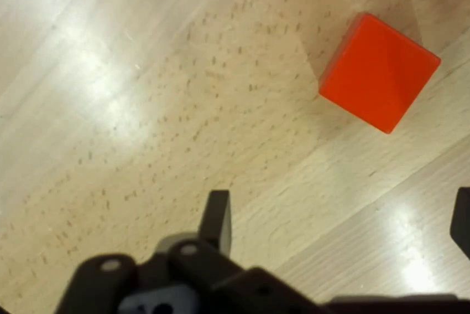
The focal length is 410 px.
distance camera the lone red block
The image puts the lone red block at a depth of 16.6 cm.
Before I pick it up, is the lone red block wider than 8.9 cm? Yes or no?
No
